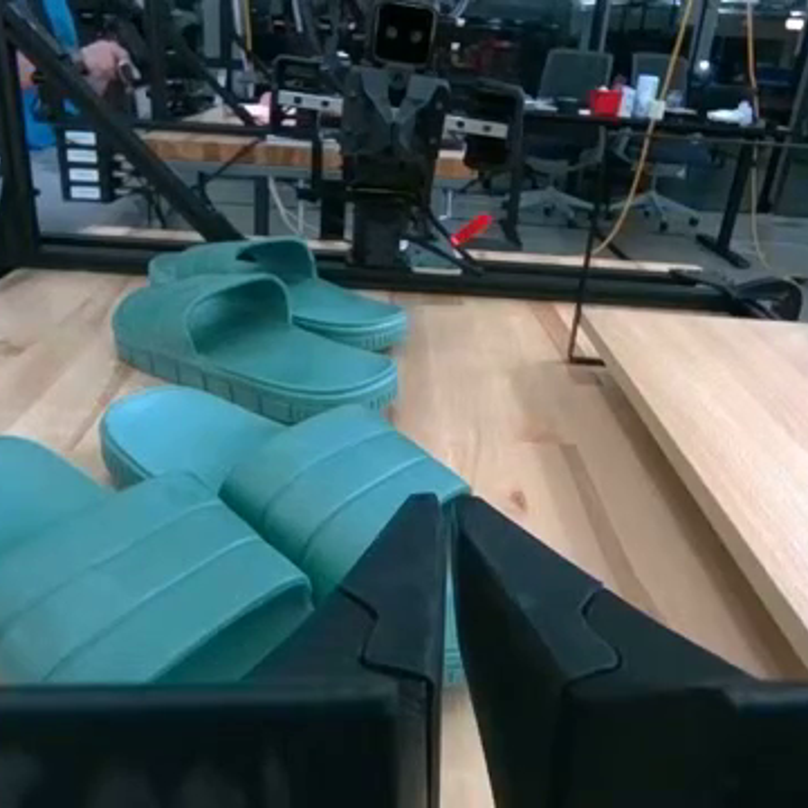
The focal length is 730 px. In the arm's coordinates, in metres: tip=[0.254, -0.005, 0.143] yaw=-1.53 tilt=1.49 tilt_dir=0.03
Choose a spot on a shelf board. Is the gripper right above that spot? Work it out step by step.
Shelf board: pixel (779, 474)
Where the gripper would land: below the picture
Error right in the picture ~ 0.194 m
Error up in the picture ~ 0.226 m
Picture right, in the arm's axes = (cos(yaw), sin(yaw)) = (cos(-1.53), sin(-1.53)) = (0.041, -0.999)
Picture up, in the arm's axes = (-sin(yaw), cos(yaw)) = (0.999, 0.041)
Move = error right * picture right + error up * picture up = 0.194 * (0.041, -0.999) + 0.226 * (0.999, 0.041) = (0.234, -0.185) m
New position = tip + move = (0.254, -0.005) + (0.234, -0.185) = (0.488, -0.190) m
Distance to move = sqrt(0.234**2 + (-0.185)**2) = 0.298 m
Lined up (within 0.02 m)? 0.298 >= 0.02, so no
